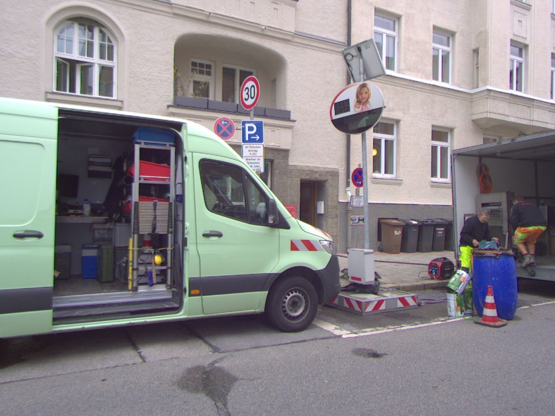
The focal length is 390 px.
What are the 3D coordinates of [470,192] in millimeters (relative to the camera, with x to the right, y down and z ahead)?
(4408, -346, 9260)

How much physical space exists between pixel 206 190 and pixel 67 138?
92.4 inches

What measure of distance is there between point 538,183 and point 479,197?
252 cm

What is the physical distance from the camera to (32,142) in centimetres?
368

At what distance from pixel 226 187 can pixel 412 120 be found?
1149 centimetres

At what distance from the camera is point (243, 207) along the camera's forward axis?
4872mm

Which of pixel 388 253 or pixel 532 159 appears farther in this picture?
pixel 388 253

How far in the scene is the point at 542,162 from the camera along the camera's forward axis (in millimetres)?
10603

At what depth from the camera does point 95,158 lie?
17.9ft

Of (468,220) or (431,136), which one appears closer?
(468,220)

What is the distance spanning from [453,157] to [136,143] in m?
7.25

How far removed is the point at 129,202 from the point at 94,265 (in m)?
1.13

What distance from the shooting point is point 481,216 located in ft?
25.3

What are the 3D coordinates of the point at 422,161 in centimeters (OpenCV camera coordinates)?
(528, -164, 1464)

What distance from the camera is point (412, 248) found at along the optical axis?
13443 millimetres

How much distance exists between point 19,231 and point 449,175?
8.37 metres

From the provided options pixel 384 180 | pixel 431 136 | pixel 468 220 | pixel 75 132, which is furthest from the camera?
pixel 431 136

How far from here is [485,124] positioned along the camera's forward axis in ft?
52.4

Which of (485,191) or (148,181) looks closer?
(148,181)

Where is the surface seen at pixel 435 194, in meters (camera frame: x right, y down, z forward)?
(5.87, -0.50, 14.99)

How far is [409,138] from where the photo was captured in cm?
1431

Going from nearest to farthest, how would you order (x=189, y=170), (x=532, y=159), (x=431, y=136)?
1. (x=189, y=170)
2. (x=532, y=159)
3. (x=431, y=136)

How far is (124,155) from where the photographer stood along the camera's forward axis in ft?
18.1
